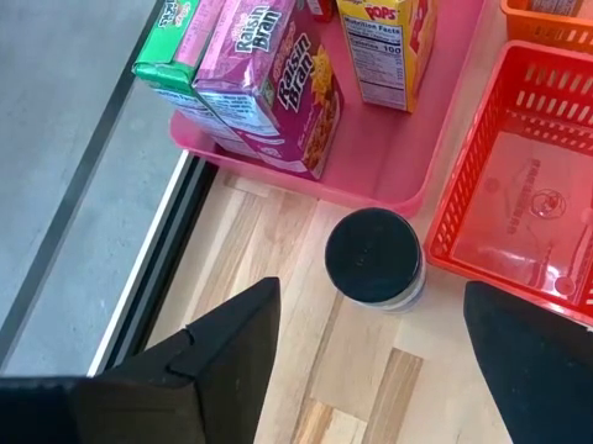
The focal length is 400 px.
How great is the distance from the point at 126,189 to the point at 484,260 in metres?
1.359

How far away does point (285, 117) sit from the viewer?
242 millimetres

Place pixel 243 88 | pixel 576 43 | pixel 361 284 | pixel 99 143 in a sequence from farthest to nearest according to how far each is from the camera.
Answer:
pixel 99 143, pixel 576 43, pixel 243 88, pixel 361 284

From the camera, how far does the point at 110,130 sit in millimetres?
1516

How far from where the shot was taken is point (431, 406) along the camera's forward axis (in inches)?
9.93

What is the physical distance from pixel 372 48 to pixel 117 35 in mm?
1696

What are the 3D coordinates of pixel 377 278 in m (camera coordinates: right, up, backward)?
(0.037, -0.025, -0.177)

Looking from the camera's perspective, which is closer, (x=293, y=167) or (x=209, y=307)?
(x=293, y=167)

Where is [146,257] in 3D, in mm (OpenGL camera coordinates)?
(-120, -29, -336)

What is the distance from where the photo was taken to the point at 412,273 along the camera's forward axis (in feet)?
0.568

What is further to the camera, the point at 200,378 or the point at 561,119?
the point at 561,119

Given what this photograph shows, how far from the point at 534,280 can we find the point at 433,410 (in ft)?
0.356

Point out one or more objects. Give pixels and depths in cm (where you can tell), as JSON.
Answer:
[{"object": "small black-lidded jar", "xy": [373, 258], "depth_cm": 17.9}, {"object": "red basket", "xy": [556, 210], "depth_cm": 25.6}, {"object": "pink tray", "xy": [408, 185]}]

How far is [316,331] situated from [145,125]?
4.470 ft

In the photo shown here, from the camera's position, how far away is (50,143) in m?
1.603

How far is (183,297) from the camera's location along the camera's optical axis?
0.330 m

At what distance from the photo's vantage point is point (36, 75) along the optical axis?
5.671 ft

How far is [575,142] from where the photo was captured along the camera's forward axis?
26.2cm
